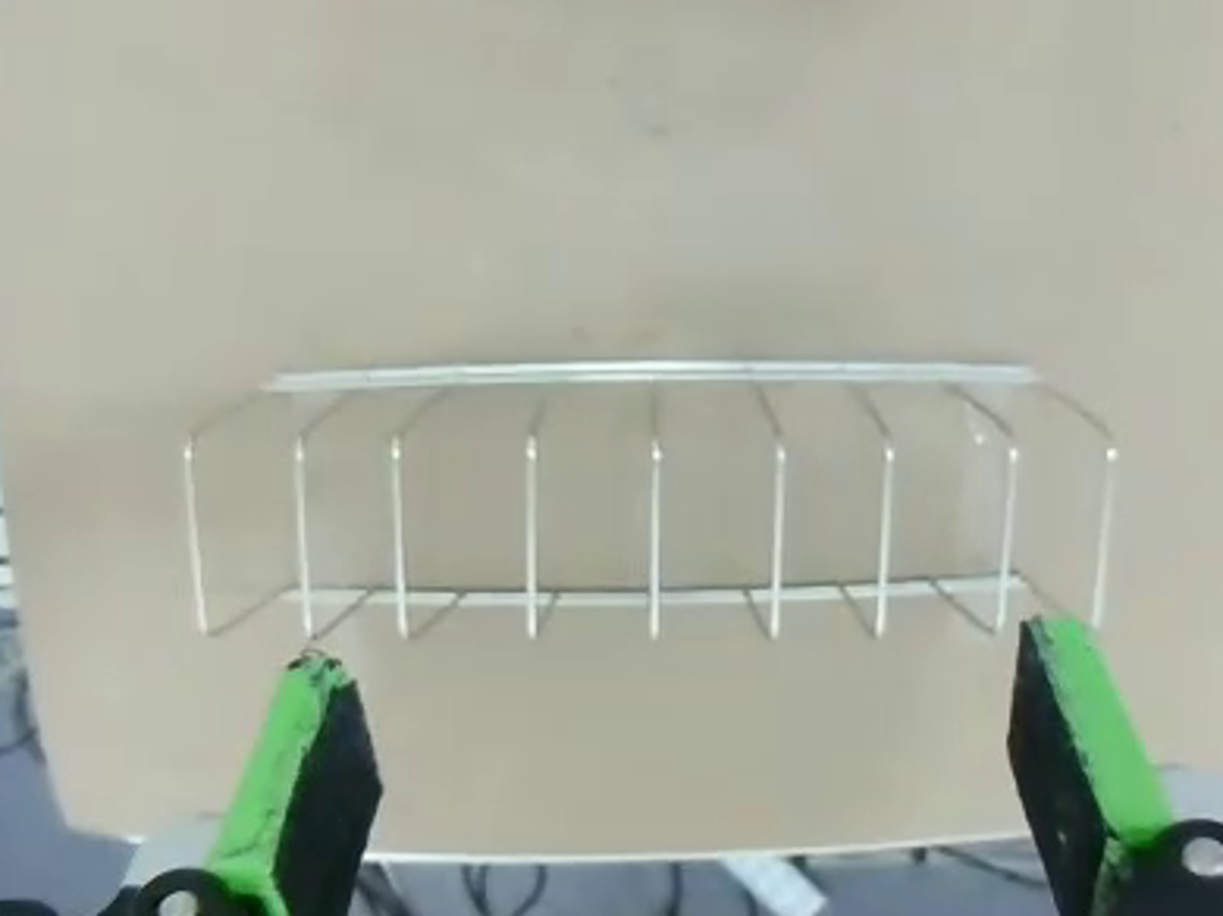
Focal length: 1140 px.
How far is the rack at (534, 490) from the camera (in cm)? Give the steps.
Real size: about 10.9 cm
Edges: (649, 362), (649, 638)
Size in the image = 638 - 362 = 276 px
Distance from the camera = focal length * real size / size in the image = 1140 * 10.9 / 276 = 45.0 cm
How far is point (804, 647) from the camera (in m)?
0.45
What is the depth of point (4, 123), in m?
0.42
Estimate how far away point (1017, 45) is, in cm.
42.8
